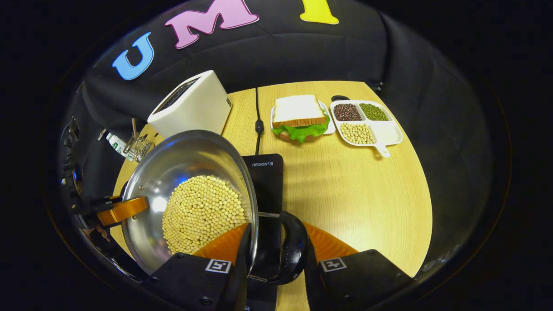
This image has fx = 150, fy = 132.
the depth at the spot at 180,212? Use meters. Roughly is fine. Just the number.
0.19

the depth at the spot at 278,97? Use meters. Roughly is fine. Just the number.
0.43

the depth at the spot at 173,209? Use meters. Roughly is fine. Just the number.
0.19

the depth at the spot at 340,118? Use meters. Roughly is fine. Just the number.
0.29

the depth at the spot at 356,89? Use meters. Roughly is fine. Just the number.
0.38

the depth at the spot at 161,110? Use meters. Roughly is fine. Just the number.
0.24

